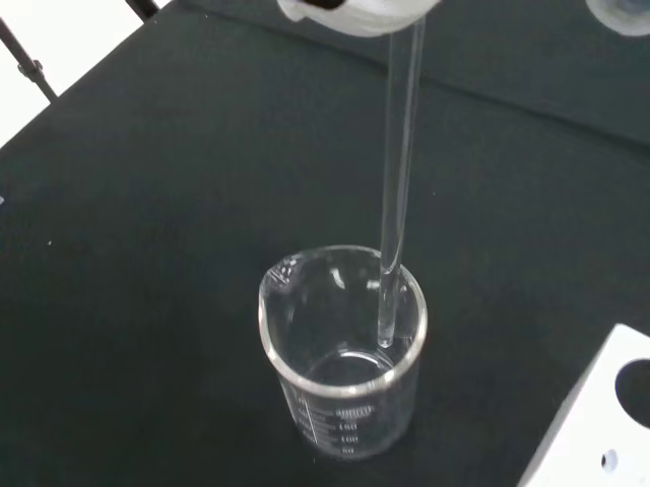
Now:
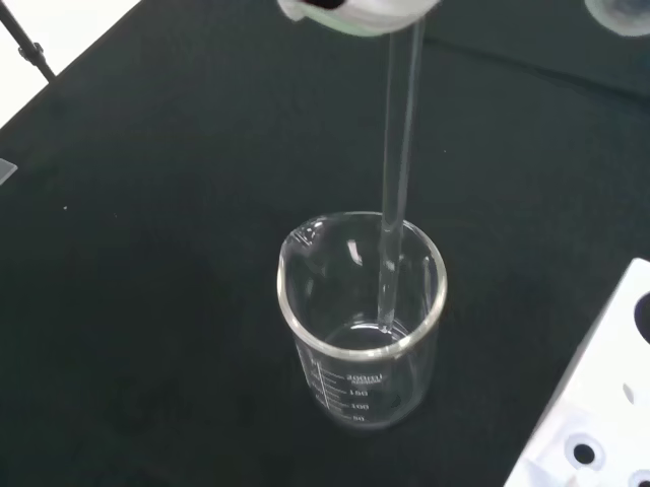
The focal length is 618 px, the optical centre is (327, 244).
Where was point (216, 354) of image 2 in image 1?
[198, 387]
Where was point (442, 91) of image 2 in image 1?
[432, 120]
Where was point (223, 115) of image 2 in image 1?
[213, 141]
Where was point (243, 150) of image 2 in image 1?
[232, 177]
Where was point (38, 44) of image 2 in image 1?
[37, 61]
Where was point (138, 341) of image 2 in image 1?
[120, 373]
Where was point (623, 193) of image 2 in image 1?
[612, 226]
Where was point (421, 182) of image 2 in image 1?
[410, 212]
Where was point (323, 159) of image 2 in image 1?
[312, 188]
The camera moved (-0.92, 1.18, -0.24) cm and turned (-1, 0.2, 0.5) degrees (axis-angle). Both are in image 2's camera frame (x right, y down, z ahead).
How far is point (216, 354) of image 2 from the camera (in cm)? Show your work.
Match in image 1: (198, 387)
Lens distortion: small
Corrected for the turn = (198, 387) rotated by (1, -0.2, -0.5) degrees = (197, 377)
Disparity in y = 377 - 354 = 23 px
Pixels from centre = 377 - 244 = 133 px
Depth = (focal length * move down - pixels from centre * move ahead) / disparity = (618 * 1.18 - 133 * (-0.24)) / 23 = (729.24 - (-31.92)) / 23 = 761.16 / 23 = 33.1 cm
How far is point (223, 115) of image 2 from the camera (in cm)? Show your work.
Match in image 1: (213, 141)
Lens distortion: small
Corrected for the turn = (213, 141) rotated by (1, -0.2, -0.5) degrees = (209, 131)
Disparity in y = 131 - 115 = 16 px
Pixels from centre = 131 - 244 = -113 px
Depth = (focal length * move down - pixels from centre * move ahead) / disparity = (618 * 1.18 - (-113) * (-0.24)) / 16 = (729.24 - 27.12) / 16 = 702.12 / 16 = 43.9 cm
